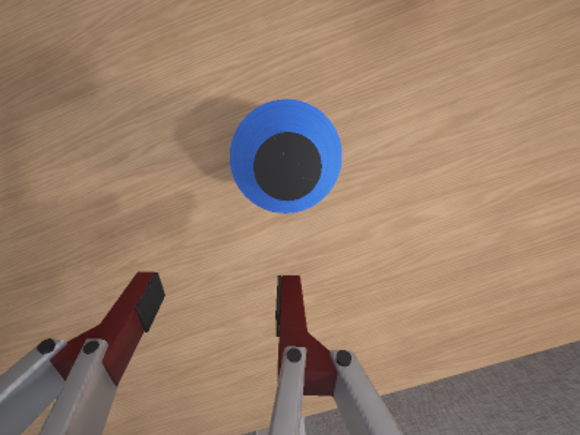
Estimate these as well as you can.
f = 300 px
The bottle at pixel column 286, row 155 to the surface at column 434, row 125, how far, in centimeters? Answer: A straight line from the bottle at pixel column 286, row 155 to the surface at column 434, row 125 would be 19 centimeters long.
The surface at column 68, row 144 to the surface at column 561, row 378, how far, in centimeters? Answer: A straight line from the surface at column 68, row 144 to the surface at column 561, row 378 would be 76 centimeters long.
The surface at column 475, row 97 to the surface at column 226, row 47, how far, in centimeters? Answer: A straight line from the surface at column 475, row 97 to the surface at column 226, row 47 would be 21 centimeters long.
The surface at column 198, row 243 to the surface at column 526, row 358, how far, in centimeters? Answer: A straight line from the surface at column 198, row 243 to the surface at column 526, row 358 would be 63 centimeters long.
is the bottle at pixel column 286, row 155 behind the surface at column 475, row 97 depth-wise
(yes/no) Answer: No.
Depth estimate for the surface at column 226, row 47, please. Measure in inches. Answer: Relative to the camera, the surface at column 226, row 47 sits at a depth of 10 inches.
